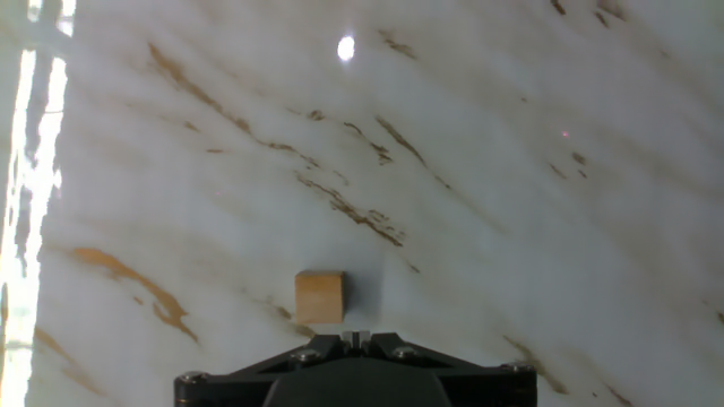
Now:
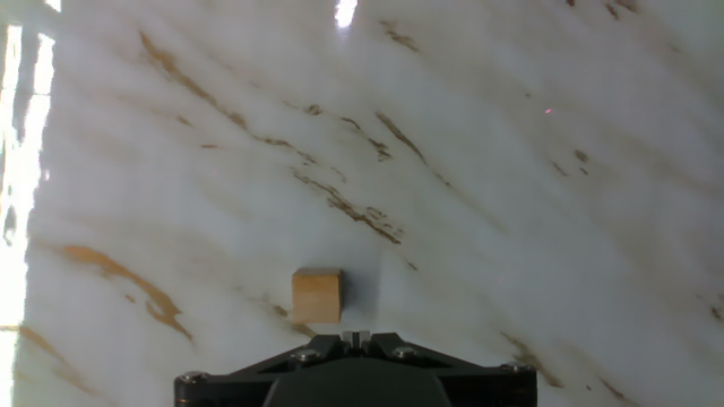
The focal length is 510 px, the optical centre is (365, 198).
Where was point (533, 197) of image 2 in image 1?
[532, 199]
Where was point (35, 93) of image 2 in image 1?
[49, 101]
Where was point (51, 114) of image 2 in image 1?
[64, 121]
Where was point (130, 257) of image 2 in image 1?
[138, 259]
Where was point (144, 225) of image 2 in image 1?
[151, 228]
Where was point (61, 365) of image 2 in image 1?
[70, 366]
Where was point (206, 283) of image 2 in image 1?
[211, 285]
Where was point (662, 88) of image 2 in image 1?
[659, 91]
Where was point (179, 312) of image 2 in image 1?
[185, 314]
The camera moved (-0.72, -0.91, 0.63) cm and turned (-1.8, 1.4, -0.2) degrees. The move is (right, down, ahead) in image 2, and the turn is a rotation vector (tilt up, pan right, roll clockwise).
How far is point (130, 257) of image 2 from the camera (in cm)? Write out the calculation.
Same point in image 1: (138, 259)
Lens distortion: small
Without the rotation = (138, 259) rotated by (1.8, -1.4, 0.2) degrees = (123, 243)
Parallax in y = 243 - 257 = -14 px
Pixels from centre = 243 - 198 = 45 px
Depth = (focal length * move down - pixels from centre * move ahead) / parallax = (510 * (-0.91) - 45 * 0.63) / (-14) = (-464.1 - 28.35) / (-14) = -492.45 / (-14) = 35.2 cm
